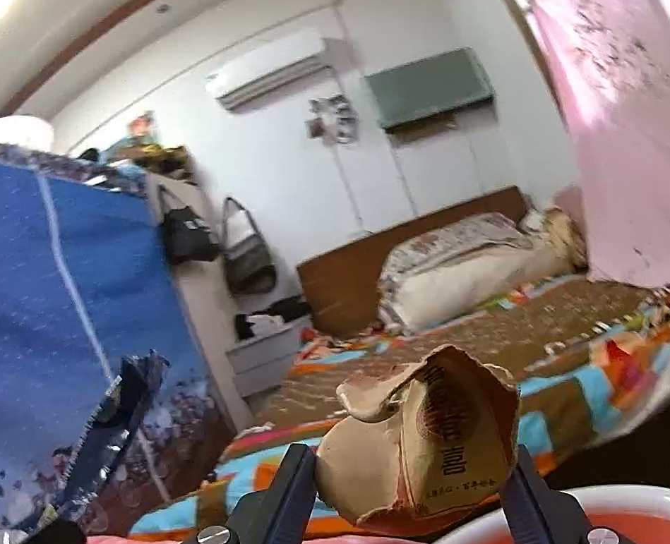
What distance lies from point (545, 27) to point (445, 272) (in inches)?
47.27

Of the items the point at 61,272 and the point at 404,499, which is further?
the point at 61,272

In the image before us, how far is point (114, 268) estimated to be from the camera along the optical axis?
1.58 meters

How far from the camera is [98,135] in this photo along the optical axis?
9.986 ft

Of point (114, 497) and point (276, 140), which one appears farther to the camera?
point (276, 140)

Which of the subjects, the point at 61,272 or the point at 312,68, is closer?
the point at 61,272

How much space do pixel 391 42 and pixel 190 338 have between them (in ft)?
7.22

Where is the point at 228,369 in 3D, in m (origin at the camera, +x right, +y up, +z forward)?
(-0.580, -0.503, 2.245)

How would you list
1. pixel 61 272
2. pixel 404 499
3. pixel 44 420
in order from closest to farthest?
pixel 404 499, pixel 44 420, pixel 61 272

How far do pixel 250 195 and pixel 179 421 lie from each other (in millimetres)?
1634

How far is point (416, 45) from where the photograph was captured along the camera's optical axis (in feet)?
8.49

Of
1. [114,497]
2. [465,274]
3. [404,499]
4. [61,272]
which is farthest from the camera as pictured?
[465,274]

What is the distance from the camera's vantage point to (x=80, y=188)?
5.003ft

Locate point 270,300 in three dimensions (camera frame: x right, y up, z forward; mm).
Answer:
(-412, -176, 2735)

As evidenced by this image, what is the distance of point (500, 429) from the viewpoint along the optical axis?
3.49 inches

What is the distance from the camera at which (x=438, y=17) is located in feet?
8.40

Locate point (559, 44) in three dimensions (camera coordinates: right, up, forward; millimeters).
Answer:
(810, 927, 1356)

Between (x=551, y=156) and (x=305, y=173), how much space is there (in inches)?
58.32

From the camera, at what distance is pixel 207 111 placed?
2.85 m

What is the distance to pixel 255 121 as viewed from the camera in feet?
9.12

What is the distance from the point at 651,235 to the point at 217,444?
1.87 metres

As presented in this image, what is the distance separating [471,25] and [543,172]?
101.8cm

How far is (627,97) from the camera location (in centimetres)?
105.8
